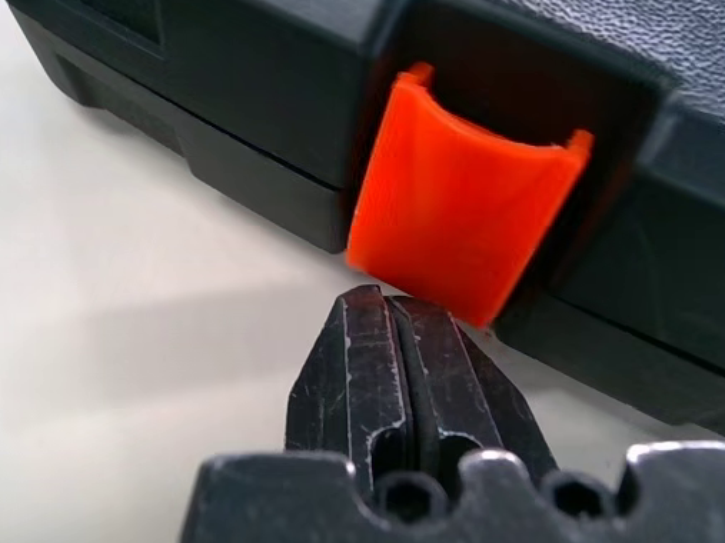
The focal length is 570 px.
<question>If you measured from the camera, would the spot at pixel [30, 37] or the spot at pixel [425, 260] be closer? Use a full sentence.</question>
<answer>When the spot at pixel [30, 37] and the spot at pixel [425, 260] are compared by distance to the camera, the closer is the spot at pixel [425, 260].</answer>
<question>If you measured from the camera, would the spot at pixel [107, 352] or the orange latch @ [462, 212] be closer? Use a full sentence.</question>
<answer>When the spot at pixel [107, 352] and the orange latch @ [462, 212] are compared by distance to the camera, the closer is the orange latch @ [462, 212].</answer>
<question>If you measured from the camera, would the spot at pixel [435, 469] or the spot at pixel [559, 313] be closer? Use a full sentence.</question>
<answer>When the spot at pixel [435, 469] and the spot at pixel [559, 313] are compared by distance to the camera, the closer is the spot at pixel [435, 469].</answer>
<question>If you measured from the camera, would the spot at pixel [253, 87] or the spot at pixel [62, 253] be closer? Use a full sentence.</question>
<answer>When the spot at pixel [253, 87] and the spot at pixel [62, 253] are compared by distance to the camera, the closer is the spot at pixel [253, 87].</answer>
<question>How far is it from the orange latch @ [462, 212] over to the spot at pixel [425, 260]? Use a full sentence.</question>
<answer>The actual distance between the orange latch @ [462, 212] and the spot at pixel [425, 260] is close to 12 millimeters.</answer>
